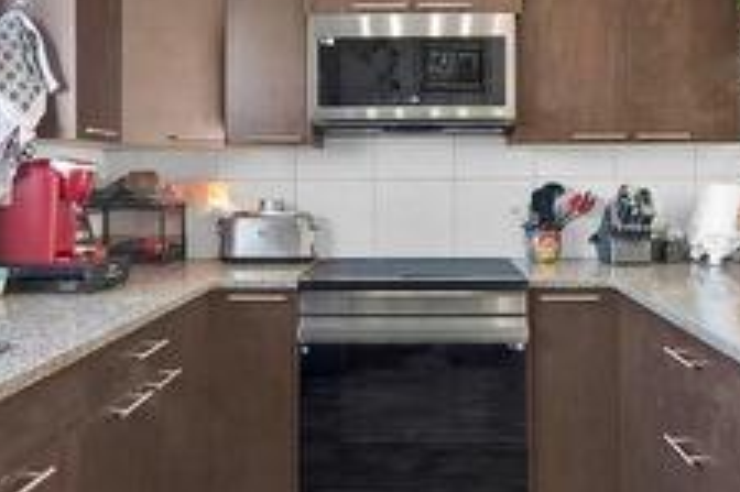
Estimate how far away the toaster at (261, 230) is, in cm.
335.7
